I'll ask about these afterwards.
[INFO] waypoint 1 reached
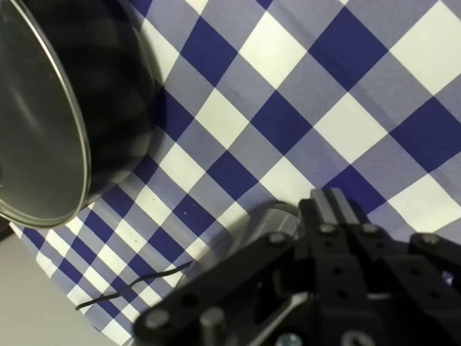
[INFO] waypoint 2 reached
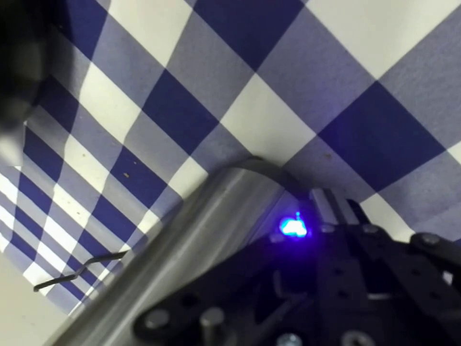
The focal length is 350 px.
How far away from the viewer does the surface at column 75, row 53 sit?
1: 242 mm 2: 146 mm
1
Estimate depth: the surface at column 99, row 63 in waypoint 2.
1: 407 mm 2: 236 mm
2
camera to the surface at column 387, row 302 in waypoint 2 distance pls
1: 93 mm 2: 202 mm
1
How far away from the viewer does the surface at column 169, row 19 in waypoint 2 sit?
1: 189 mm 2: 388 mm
1
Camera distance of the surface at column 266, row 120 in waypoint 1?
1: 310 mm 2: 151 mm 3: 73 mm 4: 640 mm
1
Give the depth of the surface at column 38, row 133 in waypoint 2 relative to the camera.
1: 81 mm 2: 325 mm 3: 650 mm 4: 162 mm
2
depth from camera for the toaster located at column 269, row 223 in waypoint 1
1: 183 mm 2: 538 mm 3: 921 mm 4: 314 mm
4
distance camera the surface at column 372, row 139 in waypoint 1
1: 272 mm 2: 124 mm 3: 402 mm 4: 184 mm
1
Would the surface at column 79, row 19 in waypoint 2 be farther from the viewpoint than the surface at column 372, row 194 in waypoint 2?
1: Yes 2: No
1
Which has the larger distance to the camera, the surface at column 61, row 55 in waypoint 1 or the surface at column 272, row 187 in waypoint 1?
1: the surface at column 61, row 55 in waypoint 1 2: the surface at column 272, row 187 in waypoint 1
2
